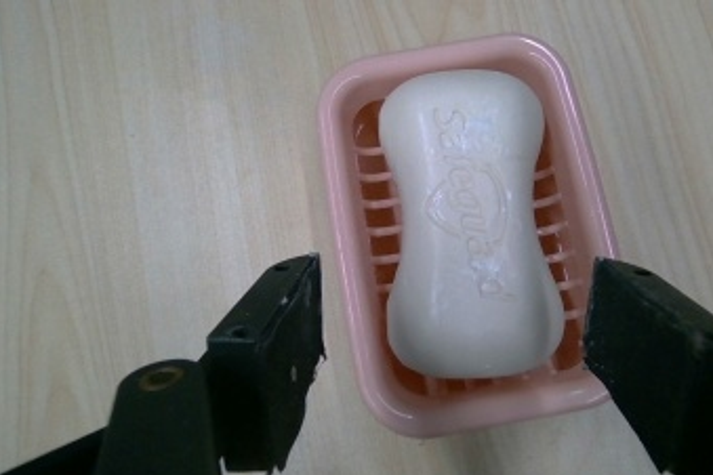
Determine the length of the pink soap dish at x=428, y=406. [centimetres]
11.9 cm, roughly.
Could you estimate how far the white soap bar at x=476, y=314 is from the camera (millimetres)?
About 121 mm.
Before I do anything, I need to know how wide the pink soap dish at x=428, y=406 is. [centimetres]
I'd put it at 8.4 cm.
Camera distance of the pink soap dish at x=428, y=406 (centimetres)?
Somewhere near 13.4 cm.
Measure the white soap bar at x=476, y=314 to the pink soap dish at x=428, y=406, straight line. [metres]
Roughly 0.034 m in a straight line.
